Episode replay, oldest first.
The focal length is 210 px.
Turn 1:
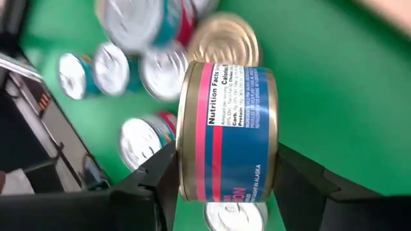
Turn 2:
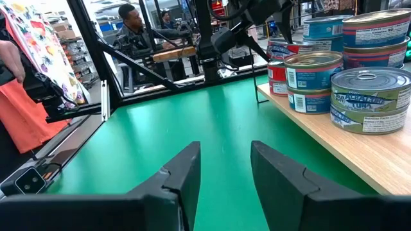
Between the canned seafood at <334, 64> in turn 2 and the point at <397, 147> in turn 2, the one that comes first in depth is the point at <397, 147> in turn 2.
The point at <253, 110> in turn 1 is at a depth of 3.6 inches.
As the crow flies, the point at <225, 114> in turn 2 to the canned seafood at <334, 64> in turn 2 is 10.7 inches.
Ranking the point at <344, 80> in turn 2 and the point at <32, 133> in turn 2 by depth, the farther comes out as the point at <32, 133> in turn 2.
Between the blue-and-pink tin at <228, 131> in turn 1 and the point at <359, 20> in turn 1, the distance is 8.2 inches.
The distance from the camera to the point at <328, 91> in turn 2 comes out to 12.8 inches.
